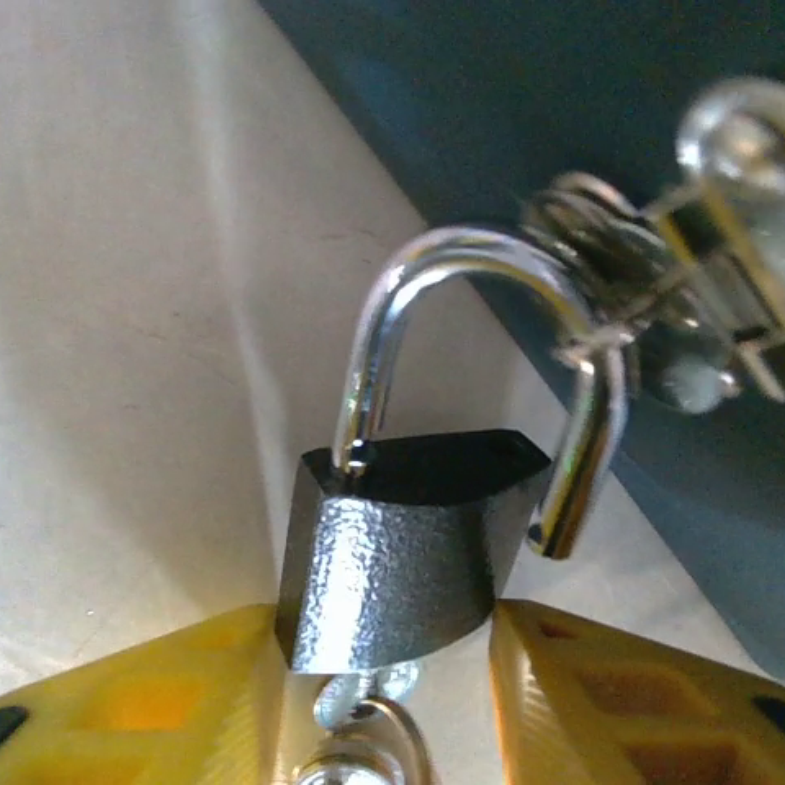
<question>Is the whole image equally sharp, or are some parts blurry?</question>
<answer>Some parts are blurry, especially the shiny metal pieces at the upper right.</answer>
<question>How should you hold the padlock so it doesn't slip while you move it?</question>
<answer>Keep a firm, steady grip on the sides of its body and move slowly.</answer>
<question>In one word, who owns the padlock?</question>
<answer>Unknown</answer>
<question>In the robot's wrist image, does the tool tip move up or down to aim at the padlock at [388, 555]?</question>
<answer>Up</answer>
